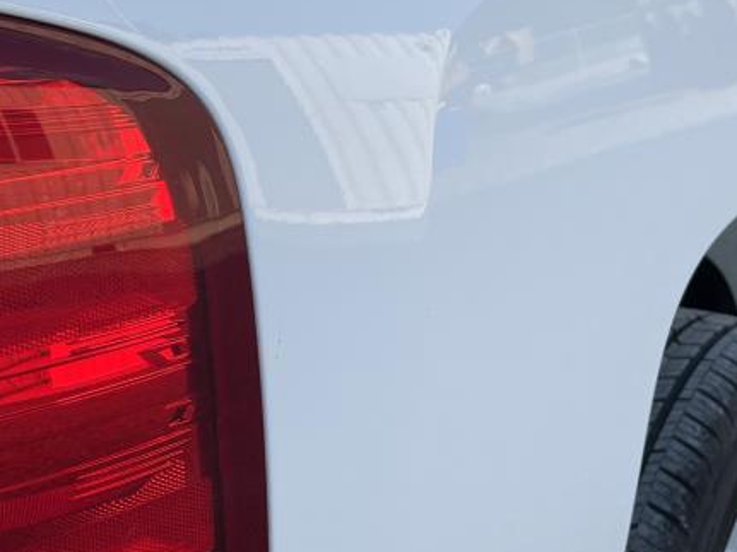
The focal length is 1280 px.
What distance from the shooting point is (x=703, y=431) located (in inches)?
57.1

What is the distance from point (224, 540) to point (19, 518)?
14 cm

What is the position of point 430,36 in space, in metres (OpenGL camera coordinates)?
(0.04, 0.17, -0.92)

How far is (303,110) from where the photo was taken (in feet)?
2.72

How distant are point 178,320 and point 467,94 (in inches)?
11.5

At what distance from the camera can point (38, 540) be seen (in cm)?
80

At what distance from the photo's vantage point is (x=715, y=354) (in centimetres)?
154

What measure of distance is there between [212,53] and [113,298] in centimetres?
16

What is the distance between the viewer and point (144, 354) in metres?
0.80

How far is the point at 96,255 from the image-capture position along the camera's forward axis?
2.55 ft

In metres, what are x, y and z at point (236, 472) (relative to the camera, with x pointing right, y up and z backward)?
(-0.09, -0.13, -0.85)

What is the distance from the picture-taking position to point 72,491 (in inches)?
31.6

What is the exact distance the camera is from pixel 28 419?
781 millimetres

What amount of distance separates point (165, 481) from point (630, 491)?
58 cm

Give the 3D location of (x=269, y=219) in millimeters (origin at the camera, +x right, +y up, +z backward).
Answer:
(-63, 37, -821)

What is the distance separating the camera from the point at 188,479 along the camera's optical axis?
836mm
